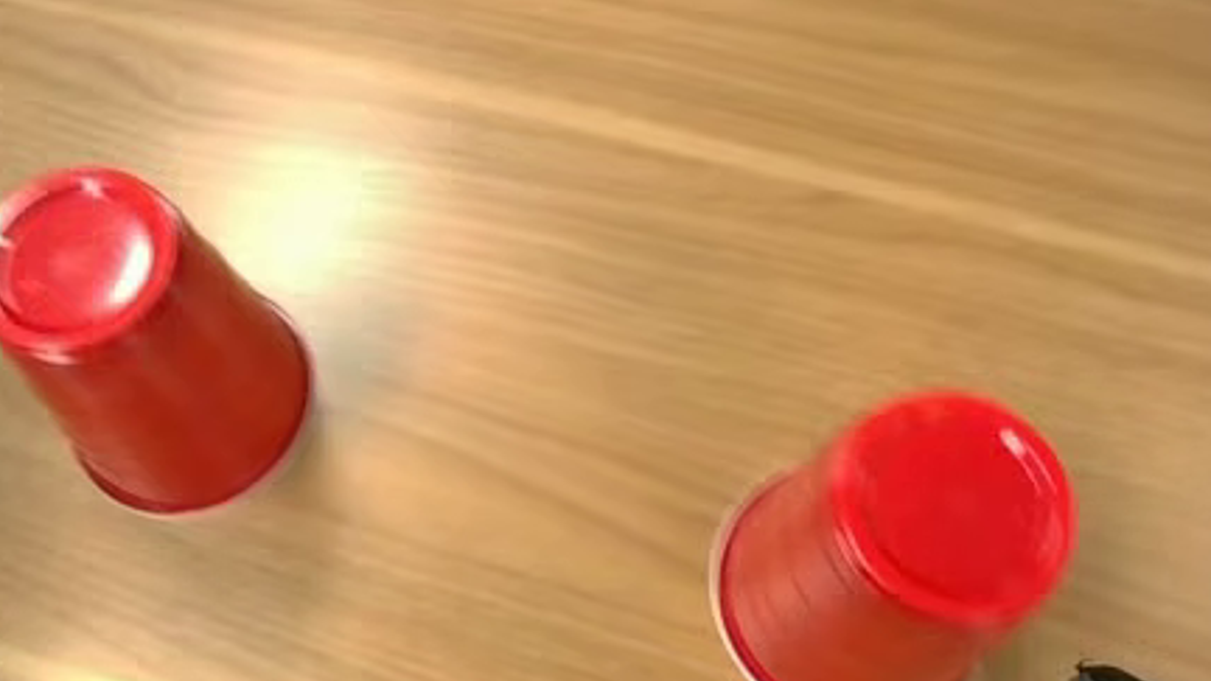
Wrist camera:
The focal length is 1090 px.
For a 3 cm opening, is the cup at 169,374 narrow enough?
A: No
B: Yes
A
